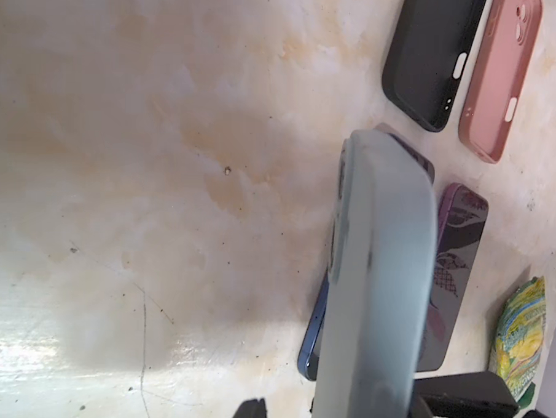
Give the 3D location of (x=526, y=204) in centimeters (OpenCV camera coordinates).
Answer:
(28.3, -0.5, 43.7)

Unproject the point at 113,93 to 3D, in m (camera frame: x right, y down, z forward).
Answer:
(-0.057, -0.039, 0.154)

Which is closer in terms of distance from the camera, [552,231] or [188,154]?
[188,154]

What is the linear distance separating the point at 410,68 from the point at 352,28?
0.055 metres

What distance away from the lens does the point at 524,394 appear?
0.494 m

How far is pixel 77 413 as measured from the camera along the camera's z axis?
171 millimetres

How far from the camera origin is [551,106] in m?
0.436

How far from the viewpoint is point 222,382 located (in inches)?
8.35

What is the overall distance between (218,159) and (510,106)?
30.4cm

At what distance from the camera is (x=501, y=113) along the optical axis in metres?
0.348

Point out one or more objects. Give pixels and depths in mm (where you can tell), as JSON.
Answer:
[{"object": "blue phone", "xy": [313, 334]}, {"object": "purple phone", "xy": [458, 271], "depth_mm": 339}, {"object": "case", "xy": [377, 284], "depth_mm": 64}]

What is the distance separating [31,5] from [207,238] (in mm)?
100

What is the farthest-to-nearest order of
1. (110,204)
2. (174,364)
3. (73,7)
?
1. (174,364)
2. (110,204)
3. (73,7)

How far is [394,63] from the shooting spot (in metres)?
0.239

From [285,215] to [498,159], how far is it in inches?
9.44

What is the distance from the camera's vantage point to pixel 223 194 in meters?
0.190

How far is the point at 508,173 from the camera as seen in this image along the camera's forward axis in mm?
390

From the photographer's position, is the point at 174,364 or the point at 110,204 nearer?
the point at 110,204
